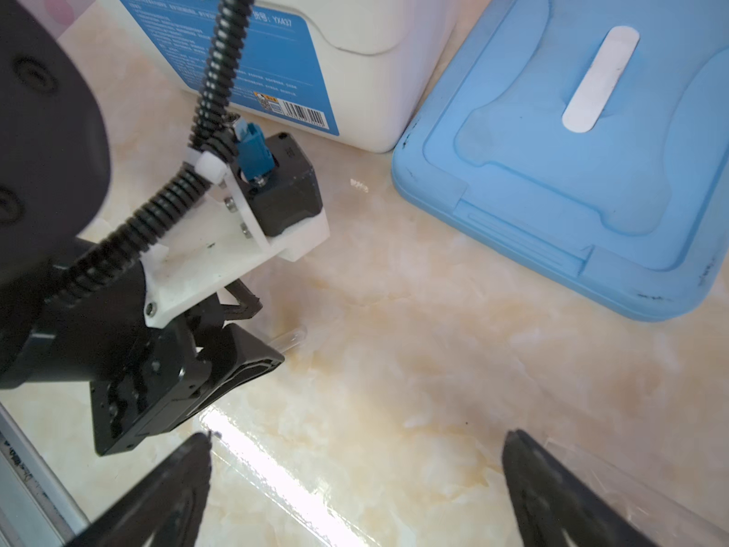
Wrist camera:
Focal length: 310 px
- Which direction on screen, down or up, brings the white storage bin seen at column 338, row 61 to the blue lid seen at column 612, row 208?
- Down
- Which lateral side of the fingertips, as seen in the photo, is the blue lid seen at column 612, row 208 on?
- Right
- To get to the blue lid seen at column 612, row 208 in this view, which way must the white storage bin seen at column 338, row 61 slide, left or right?
- Right
